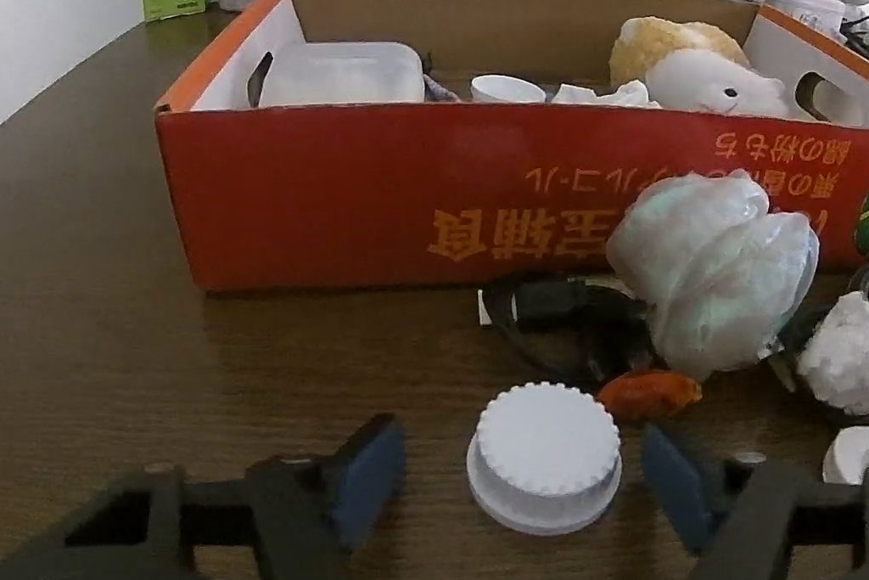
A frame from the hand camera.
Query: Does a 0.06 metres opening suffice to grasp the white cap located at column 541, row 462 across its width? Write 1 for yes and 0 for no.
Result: 1
